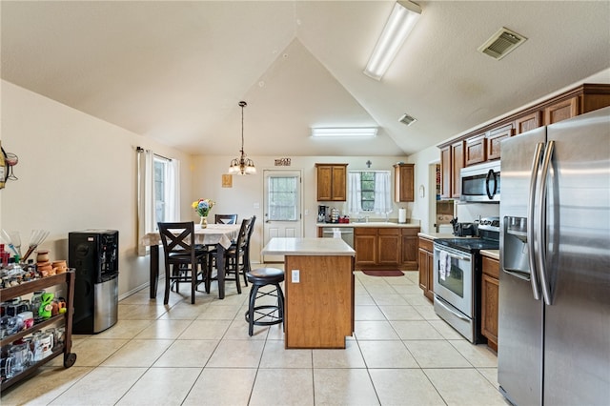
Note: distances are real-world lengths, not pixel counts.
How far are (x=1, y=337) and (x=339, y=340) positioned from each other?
2421mm

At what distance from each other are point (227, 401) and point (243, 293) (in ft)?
7.45

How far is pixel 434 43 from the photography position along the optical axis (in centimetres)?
255

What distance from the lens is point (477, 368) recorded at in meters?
2.26

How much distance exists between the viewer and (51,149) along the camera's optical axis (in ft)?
8.83

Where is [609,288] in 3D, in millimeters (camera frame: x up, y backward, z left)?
(-372, -1232, -1327)

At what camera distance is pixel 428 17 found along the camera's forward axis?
7.61 feet

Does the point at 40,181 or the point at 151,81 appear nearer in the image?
the point at 40,181

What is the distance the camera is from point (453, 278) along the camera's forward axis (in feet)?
9.64

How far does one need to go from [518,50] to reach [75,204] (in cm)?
437

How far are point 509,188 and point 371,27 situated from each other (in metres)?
1.90

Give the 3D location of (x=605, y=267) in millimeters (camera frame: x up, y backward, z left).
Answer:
(-284, -1250, -1330)

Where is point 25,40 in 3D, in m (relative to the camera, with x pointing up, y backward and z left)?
(1.21, -2.10, 2.08)

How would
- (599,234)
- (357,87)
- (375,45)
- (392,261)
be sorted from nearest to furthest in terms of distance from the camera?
(599,234) → (375,45) → (357,87) → (392,261)

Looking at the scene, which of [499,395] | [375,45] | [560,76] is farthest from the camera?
[375,45]

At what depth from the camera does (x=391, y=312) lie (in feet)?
11.1

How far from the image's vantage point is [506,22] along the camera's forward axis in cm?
208

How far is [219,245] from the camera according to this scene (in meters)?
3.84

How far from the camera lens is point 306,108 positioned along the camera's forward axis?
4.76 meters

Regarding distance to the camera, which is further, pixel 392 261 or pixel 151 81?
pixel 392 261

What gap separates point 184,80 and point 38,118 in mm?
1437

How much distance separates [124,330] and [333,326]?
213 cm

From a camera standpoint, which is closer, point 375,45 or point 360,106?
point 375,45
